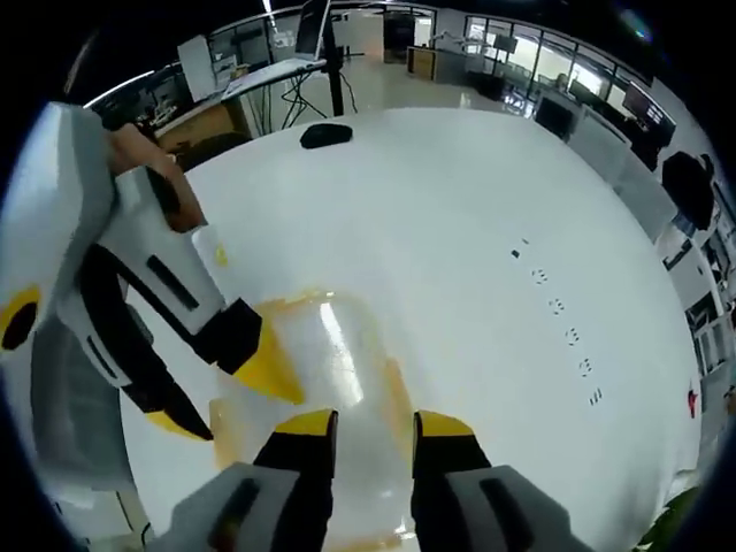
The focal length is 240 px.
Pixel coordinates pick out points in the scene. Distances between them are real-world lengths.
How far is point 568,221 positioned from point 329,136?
0.461 meters

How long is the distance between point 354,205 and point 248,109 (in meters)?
1.831

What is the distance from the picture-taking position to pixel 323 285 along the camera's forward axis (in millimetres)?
250

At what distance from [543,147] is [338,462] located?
0.775m

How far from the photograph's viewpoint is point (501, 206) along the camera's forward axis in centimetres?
30.6

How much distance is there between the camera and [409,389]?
0.653ft

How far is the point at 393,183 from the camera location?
0.328m

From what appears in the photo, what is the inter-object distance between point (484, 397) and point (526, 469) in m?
0.097

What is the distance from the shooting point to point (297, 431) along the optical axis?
7.9 centimetres

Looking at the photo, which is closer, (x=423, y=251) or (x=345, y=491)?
(x=345, y=491)

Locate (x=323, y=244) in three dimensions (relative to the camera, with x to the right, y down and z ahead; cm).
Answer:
(-5.4, -5.7, 27.6)

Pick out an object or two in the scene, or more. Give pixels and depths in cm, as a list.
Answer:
- container (345, 345): 22.0 cm

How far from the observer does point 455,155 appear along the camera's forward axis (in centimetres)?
37.1

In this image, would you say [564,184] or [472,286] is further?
[564,184]

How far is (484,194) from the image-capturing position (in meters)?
0.317

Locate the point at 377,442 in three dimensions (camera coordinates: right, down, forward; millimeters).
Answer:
(7, 127, 178)

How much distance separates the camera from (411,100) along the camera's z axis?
2422mm

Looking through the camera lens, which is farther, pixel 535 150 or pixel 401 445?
pixel 535 150
